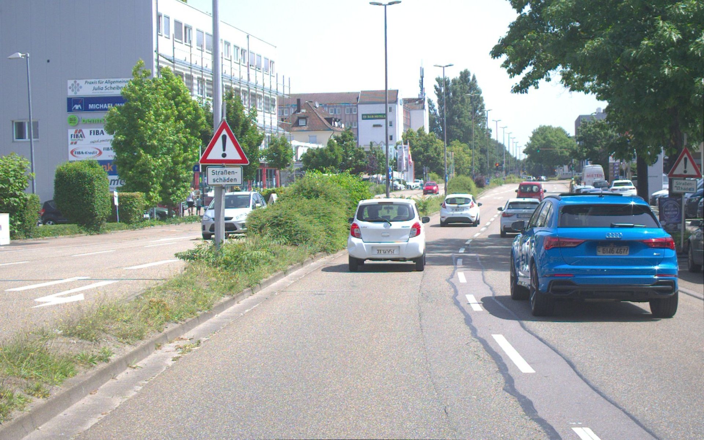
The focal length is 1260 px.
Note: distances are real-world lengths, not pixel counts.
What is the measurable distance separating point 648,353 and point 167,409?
221 inches

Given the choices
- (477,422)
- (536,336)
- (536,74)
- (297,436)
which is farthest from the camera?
(536,74)

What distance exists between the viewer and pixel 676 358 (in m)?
12.2

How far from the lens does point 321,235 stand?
31183mm

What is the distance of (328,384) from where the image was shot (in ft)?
33.9

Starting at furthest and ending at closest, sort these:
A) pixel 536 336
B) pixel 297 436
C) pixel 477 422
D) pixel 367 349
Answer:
pixel 536 336
pixel 367 349
pixel 477 422
pixel 297 436

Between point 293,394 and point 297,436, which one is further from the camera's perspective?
point 293,394

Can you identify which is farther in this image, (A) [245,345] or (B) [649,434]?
(A) [245,345]

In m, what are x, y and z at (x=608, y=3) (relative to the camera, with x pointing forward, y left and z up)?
(29.48, -6.07, 4.94)

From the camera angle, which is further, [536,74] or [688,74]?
[536,74]

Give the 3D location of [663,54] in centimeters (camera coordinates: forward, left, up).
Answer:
(2640, -658, 335)

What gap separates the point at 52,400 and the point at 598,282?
807 centimetres

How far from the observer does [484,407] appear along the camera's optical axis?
9.31 meters

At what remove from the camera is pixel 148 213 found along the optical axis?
5716 cm

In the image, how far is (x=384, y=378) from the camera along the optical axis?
1071 centimetres

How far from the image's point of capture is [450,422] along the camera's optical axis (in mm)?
8606

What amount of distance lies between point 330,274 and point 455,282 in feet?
10.9

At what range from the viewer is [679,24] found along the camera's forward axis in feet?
85.0

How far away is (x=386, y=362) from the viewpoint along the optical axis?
1182 cm

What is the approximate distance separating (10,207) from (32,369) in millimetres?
34946

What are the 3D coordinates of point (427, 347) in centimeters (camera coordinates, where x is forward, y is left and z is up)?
(1309, -81, -137)

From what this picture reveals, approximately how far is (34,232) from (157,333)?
1325 inches

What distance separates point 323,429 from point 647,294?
748cm
